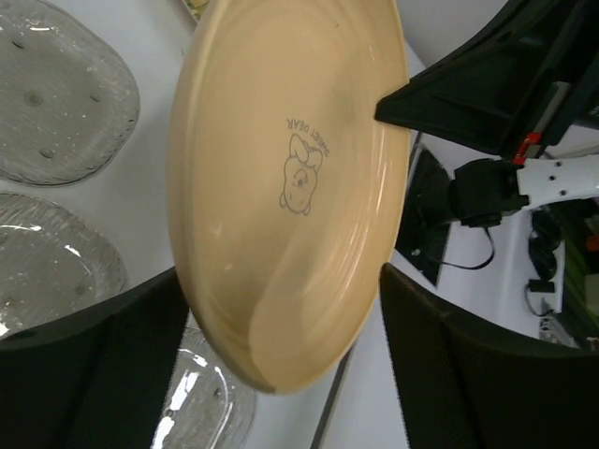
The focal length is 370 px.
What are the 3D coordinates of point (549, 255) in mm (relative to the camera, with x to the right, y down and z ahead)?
(567, 63, 825)

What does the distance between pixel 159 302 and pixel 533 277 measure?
895 millimetres

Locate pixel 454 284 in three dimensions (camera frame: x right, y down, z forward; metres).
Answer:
(0.257, 0.095, 0.608)

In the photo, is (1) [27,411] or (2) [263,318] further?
(2) [263,318]

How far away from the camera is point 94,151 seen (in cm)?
31.1

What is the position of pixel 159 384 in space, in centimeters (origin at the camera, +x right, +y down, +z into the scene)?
(-4.3, 4.9, 11.3)

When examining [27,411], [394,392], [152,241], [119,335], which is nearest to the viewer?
[27,411]

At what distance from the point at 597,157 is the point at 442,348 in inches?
19.33

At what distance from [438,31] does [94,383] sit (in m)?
0.723

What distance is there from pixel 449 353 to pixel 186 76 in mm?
94

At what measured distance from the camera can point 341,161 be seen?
0.222m

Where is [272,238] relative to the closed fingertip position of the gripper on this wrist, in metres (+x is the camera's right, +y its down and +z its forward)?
(-0.006, -0.011, 0.022)

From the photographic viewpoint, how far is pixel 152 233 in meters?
0.330

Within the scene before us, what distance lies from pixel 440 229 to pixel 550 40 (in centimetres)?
43.7

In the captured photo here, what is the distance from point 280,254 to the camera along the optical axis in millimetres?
179

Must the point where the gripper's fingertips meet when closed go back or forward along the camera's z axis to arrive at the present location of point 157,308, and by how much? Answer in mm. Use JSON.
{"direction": "back", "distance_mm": 39}

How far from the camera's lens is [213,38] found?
101mm

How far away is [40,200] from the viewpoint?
28.2cm

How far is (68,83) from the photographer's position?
307 millimetres

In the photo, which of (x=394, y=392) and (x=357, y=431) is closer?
(x=357, y=431)

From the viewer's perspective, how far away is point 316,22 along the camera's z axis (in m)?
0.178

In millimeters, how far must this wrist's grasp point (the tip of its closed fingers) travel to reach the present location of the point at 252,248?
18

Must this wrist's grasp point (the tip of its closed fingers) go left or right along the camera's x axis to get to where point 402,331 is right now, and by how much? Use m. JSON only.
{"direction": "right", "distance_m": 0.038}

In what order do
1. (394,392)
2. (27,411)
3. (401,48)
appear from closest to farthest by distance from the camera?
(27,411)
(401,48)
(394,392)

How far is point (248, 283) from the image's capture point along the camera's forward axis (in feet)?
0.514

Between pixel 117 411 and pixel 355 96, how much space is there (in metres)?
0.197

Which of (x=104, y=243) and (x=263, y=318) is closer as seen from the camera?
(x=263, y=318)
